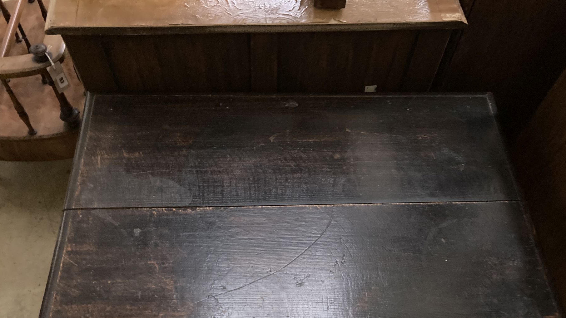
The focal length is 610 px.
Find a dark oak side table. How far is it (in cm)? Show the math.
Location: (290, 236)
Endpoints: (58, 240), (530, 229)
Span in the image = sqrt((530 - 58)^2 + (240 - 229)^2) = 472 px
Physical span ≈ 77.0 cm
Distance = focal length * physical span / span in the image = 610 * 77.0 / 472 = 99.5 cm
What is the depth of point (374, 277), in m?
0.96
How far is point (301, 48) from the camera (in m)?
1.09
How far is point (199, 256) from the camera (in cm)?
95.8
